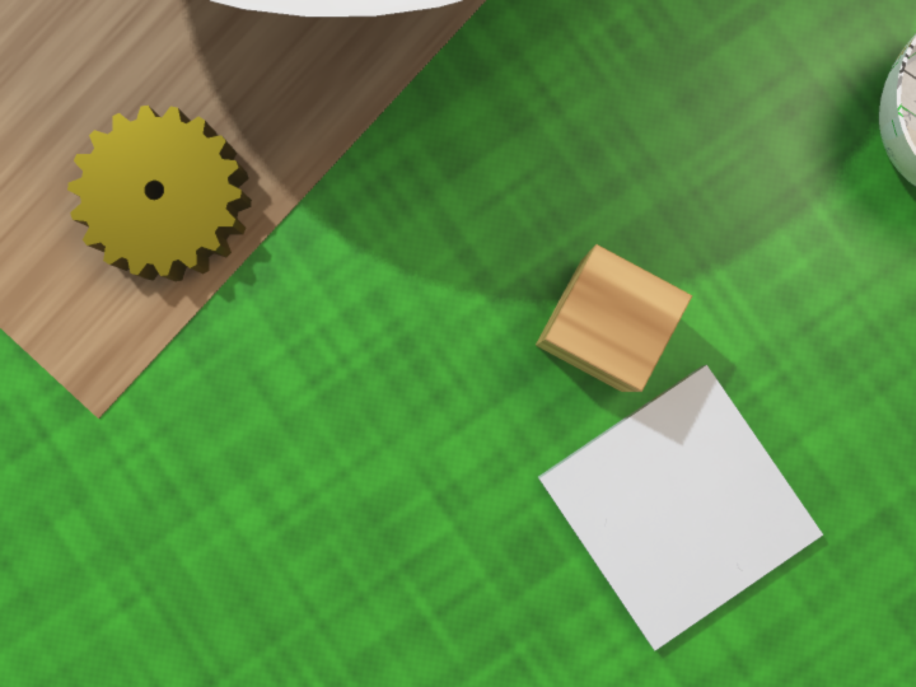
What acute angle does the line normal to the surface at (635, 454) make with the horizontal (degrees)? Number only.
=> 90
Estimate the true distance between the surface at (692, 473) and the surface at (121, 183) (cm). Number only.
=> 19
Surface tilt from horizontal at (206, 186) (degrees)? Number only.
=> 0
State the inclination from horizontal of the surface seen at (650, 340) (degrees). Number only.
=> 0
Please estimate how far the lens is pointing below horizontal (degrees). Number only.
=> 87
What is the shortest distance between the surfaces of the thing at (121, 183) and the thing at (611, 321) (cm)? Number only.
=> 9
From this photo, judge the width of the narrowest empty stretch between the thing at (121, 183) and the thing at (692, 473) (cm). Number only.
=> 11
